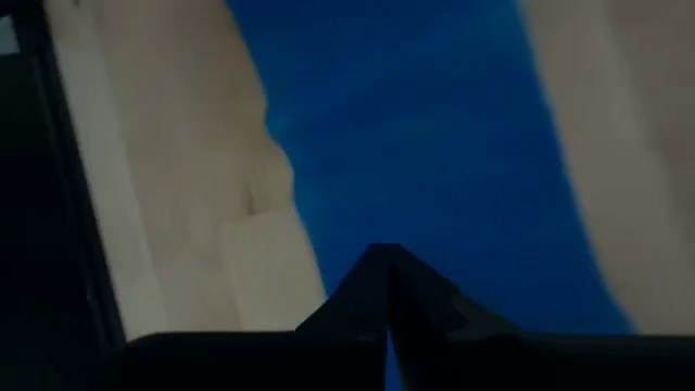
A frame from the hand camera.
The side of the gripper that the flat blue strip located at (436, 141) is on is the right.
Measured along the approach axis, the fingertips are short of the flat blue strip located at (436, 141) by 3.7 cm.
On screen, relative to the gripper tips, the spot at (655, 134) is higher.
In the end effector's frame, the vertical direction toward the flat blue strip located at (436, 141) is up.
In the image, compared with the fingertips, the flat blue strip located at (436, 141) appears higher.
